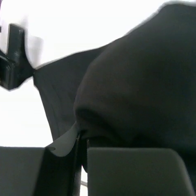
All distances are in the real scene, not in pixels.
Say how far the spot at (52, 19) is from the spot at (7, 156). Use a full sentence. The actual distance between the spot at (52, 19) and the spot at (7, 156) is close to 11.8 inches.
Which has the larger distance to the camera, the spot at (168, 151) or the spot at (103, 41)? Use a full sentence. Checking the spot at (168, 151) against the spot at (103, 41), the farther from the camera turns out to be the spot at (103, 41).
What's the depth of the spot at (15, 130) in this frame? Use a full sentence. From the lens, the spot at (15, 130) is about 16.3 inches away.
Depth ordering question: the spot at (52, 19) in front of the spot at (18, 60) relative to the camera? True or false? false
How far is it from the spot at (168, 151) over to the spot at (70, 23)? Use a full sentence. Taking depth into account, the spot at (168, 151) and the spot at (70, 23) are 11.4 inches apart.
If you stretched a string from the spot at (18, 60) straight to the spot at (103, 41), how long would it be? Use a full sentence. From the spot at (18, 60) to the spot at (103, 41) it is 5.6 inches.
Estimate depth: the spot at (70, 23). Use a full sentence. The spot at (70, 23) appears at a camera distance of 10.9 inches.
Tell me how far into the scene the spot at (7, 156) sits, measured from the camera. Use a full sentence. In camera coordinates, the spot at (7, 156) has a depth of 1.2 inches.
